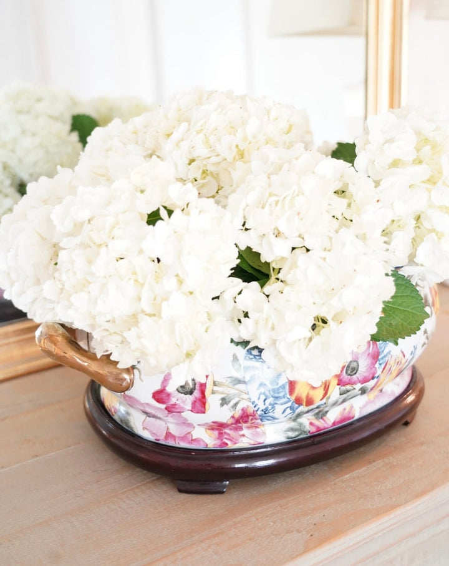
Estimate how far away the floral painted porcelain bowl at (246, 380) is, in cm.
58.0
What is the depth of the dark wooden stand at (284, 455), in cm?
59.9
